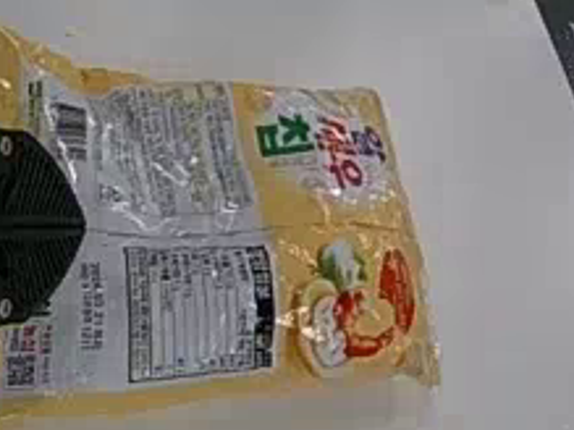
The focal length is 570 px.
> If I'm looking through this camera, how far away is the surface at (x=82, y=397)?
about 222 mm
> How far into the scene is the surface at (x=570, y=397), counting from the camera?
about 416 mm
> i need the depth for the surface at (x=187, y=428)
about 268 mm
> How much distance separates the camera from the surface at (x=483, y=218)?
about 456 mm
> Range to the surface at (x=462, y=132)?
about 490 mm
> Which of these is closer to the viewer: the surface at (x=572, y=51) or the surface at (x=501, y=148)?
the surface at (x=501, y=148)
